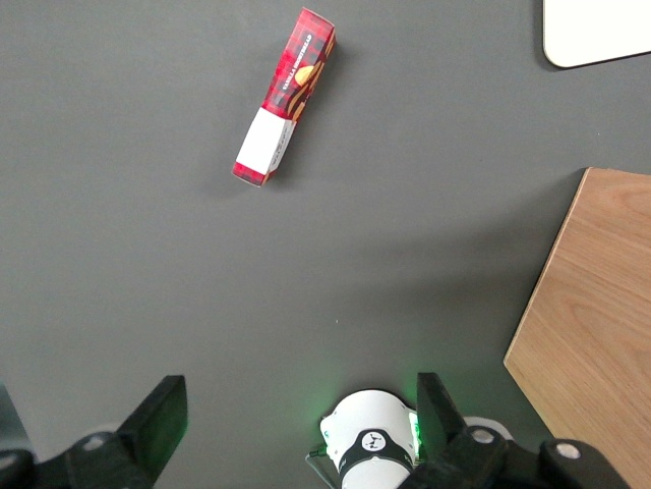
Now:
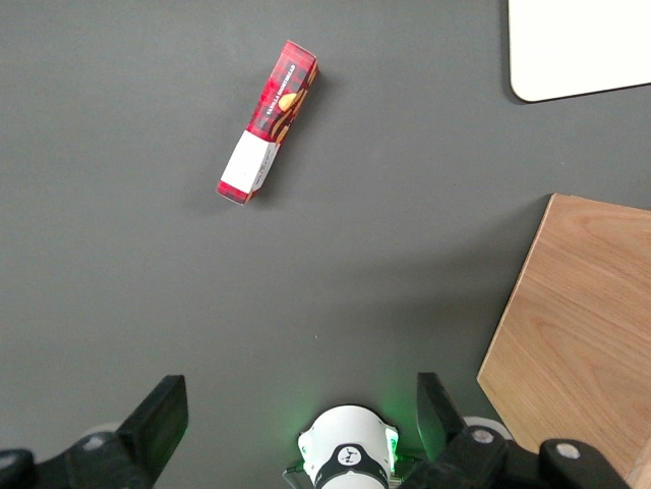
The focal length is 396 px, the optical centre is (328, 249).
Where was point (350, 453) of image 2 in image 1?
[374, 439]
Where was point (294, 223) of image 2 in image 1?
[312, 205]
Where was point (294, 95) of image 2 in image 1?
[311, 67]
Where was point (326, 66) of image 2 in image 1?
[343, 36]
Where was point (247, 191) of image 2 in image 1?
[264, 172]
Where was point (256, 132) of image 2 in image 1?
[272, 109]
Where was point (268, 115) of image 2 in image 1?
[284, 90]
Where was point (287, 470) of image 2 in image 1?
[310, 454]
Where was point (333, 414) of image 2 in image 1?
[355, 398]
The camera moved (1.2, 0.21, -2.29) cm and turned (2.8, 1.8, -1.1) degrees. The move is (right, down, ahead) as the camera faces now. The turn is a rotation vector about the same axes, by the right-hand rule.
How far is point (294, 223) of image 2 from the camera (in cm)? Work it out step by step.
Same point in image 1: (312, 205)
Lens distortion: small
Without the rotation = (312, 205) rotated by (-2.8, -1.8, 1.1) degrees = (300, 224)
Parallax in x = 300 − 294 = 6 px, too small to triangulate
Depth by eye ≈ 63.5 cm
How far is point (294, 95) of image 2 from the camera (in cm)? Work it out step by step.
Same point in image 1: (311, 67)
Lens distortion: small
Without the rotation = (311, 67) rotated by (-2.8, -1.8, 1.1) degrees = (302, 89)
Parallax in x = 302 − 294 = 8 px, too small to triangulate
Depth by eye ≈ 49.7 cm
